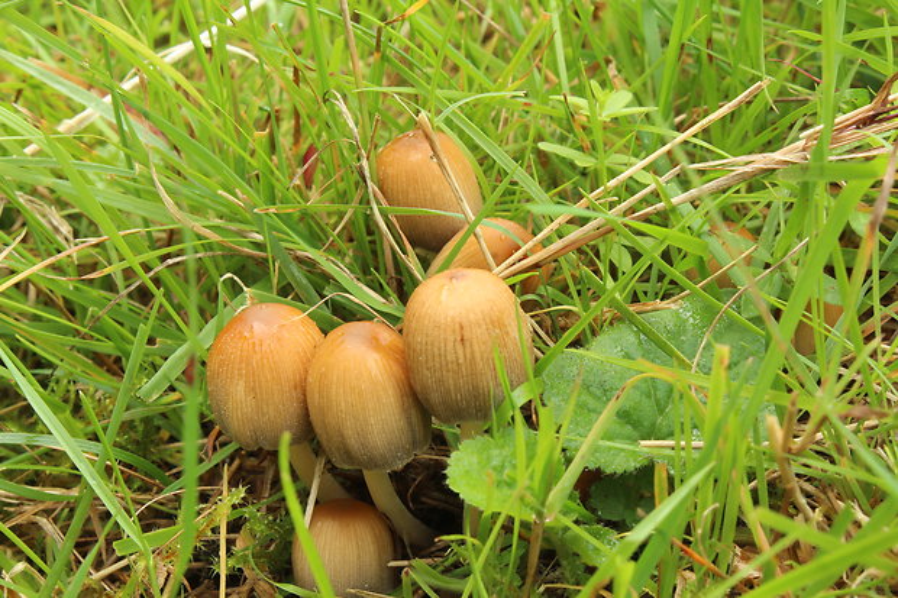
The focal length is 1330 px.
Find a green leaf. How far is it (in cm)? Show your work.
Location: (648, 393)
Edge pixels: (564, 439), (735, 323)
Size in pixels = sqrt((735 - 564)^2 + (439 - 323)^2) = 207 px
True size ≈ 4.1 cm
Distance = focal length * true size / size in pixels = 1330 * 4.1 / 207 = 26.3 cm
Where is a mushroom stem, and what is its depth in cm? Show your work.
Location: (470, 508)
Edge pixels: (470, 422), (472, 536)
Size in pixels = sqrt((472 - 470)^2 + (536 - 422)^2) = 114 px
True size ≈ 2.3 cm
Distance = focal length * true size / size in pixels = 1330 * 2.3 / 114 = 26.8 cm
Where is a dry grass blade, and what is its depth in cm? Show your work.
Location: (632, 173)
Edge pixels: (496, 271), (768, 80)
Size in pixels = sqrt((768 - 496)^2 + (271 - 80)^2) = 332 px
True size ≈ 7.1 cm
Distance = focal length * true size / size in pixels = 1330 * 7.1 / 332 = 28.4 cm
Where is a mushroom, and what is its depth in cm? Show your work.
Location: (368, 411)
Edge pixels: (345, 325), (409, 542)
Size in pixels = sqrt((409 - 345)^2 + (542 - 325)^2) = 226 px
True size ≈ 4.3 cm
Distance = focal length * true size / size in pixels = 1330 * 4.3 / 226 = 25.3 cm
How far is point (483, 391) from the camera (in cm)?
24.7
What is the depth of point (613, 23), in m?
0.350
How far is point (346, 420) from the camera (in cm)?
25.0
